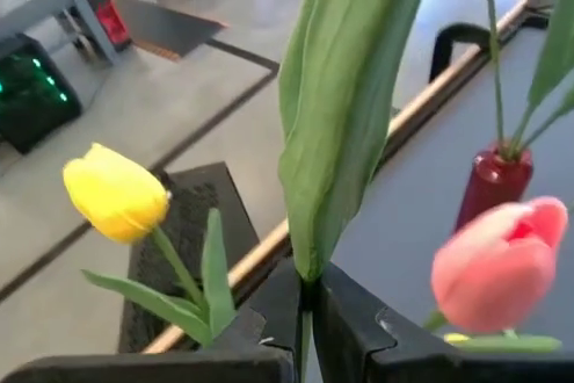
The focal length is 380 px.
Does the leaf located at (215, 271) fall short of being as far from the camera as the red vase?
Yes
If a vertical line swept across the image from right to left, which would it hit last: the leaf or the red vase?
The leaf
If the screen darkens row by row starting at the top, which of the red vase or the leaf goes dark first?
The red vase
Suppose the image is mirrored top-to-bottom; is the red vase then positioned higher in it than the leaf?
No
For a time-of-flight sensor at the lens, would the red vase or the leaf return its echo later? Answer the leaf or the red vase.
The red vase
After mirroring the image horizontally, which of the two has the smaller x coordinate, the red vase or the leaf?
The red vase
